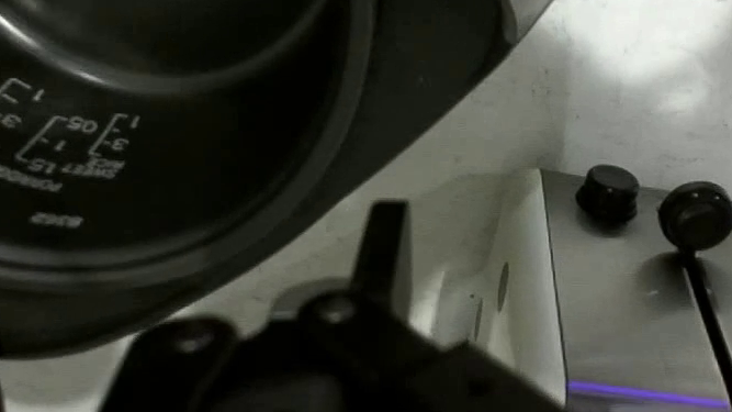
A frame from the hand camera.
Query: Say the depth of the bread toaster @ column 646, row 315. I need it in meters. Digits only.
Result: 0.310
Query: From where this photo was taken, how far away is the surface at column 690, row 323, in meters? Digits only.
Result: 0.309
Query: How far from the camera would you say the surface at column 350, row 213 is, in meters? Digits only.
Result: 0.450
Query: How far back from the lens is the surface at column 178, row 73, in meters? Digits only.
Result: 0.359
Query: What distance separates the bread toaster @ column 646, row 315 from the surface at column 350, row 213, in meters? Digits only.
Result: 0.187
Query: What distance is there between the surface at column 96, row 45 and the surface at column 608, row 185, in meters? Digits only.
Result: 0.231
